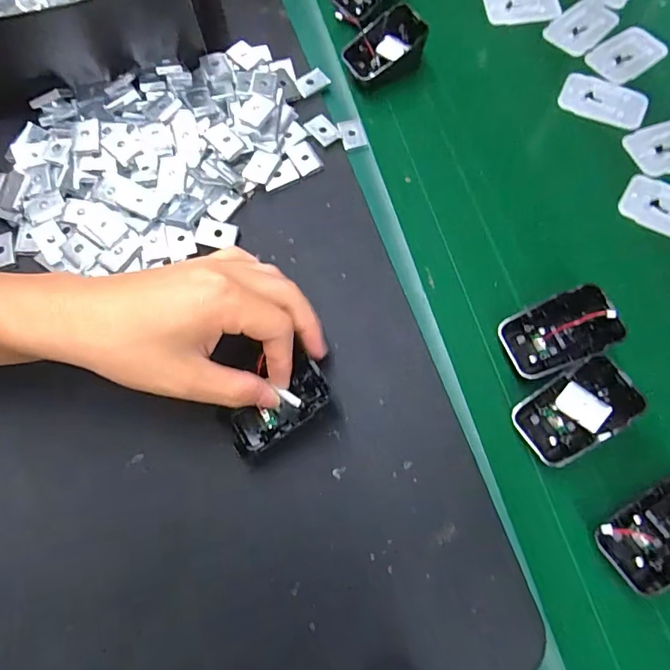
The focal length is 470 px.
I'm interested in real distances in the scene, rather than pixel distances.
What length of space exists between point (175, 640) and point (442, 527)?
0.17 metres

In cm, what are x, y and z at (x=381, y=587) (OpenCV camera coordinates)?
(2.7, 14.5, 26.9)

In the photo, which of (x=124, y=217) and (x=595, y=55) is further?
(x=595, y=55)

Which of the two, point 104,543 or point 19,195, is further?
point 19,195

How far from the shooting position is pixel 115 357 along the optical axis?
235 millimetres

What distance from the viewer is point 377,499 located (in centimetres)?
28.6

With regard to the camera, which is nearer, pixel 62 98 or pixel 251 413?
pixel 251 413

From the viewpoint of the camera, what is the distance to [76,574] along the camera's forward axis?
27.6 cm

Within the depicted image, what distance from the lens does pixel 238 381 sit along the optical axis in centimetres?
26.1

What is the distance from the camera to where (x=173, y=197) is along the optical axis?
35.1cm

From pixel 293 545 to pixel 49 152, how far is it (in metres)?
0.35

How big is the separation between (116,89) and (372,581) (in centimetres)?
40.8

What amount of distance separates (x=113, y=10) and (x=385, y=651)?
1.518 ft

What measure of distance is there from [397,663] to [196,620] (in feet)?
0.38

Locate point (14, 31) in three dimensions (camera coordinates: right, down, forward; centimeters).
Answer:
(-23.2, -21.9, 33.9)

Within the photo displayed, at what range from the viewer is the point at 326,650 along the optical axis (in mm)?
259

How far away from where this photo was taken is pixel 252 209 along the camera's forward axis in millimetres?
364

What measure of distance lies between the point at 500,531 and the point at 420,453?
0.207 feet

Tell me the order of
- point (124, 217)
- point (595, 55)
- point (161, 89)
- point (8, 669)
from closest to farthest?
point (8, 669) → point (124, 217) → point (161, 89) → point (595, 55)

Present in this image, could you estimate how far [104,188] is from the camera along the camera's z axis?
13.66 inches

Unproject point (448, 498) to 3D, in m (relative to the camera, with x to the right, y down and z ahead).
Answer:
(0.069, 0.099, 0.284)

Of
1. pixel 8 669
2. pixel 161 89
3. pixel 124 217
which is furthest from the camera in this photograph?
pixel 161 89

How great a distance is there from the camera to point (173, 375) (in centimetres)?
24.3
